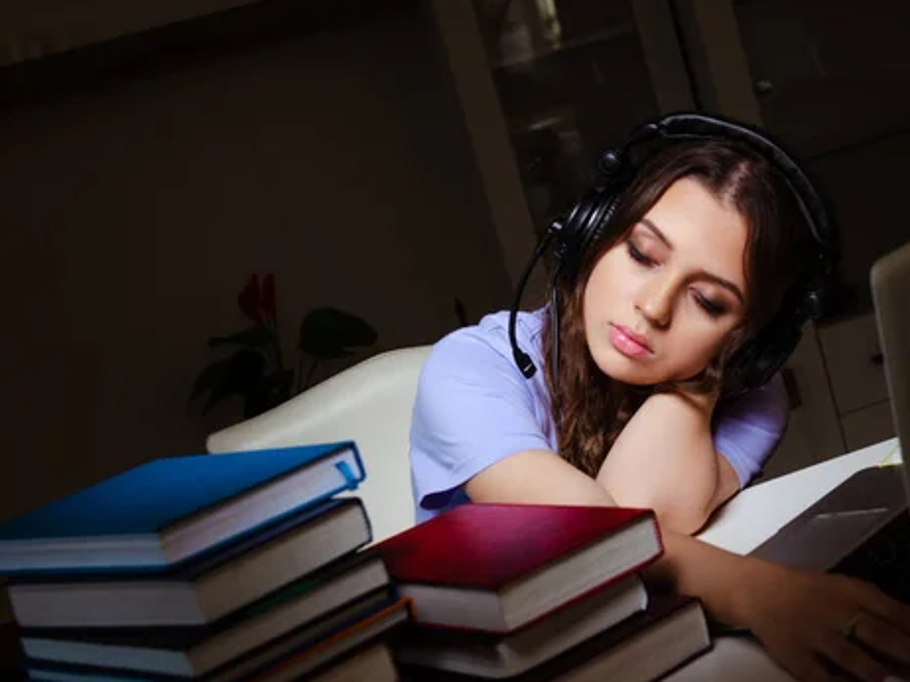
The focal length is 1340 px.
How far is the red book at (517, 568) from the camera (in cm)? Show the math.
Endpoints: (413, 619), (650, 511)
Actual size: about 16.1 cm
Apparent size = sqrt((650 - 413)^2 + (619 - 511)^2) = 260 px
Distance = focal length * actual size / apparent size = 1340 * 16.1 / 260 = 83.0 cm
